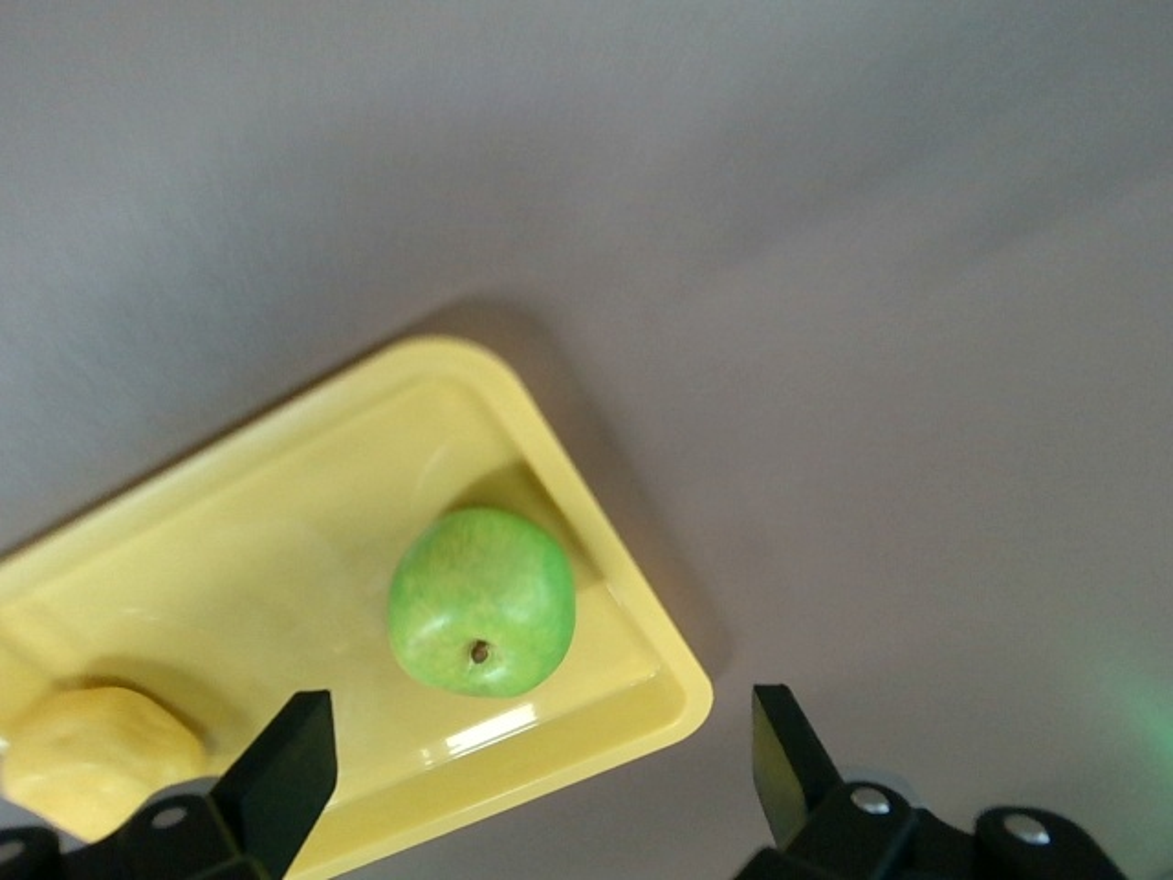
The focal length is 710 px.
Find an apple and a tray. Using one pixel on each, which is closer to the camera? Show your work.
Apple: at (482, 587), depth: about 28.6 cm
Tray: at (222, 591), depth: about 35.3 cm
Compare the depths: 28.6 < 35.3
Closer to the camera: apple
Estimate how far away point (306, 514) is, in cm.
33.3
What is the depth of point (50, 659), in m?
0.365
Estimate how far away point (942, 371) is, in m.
0.317
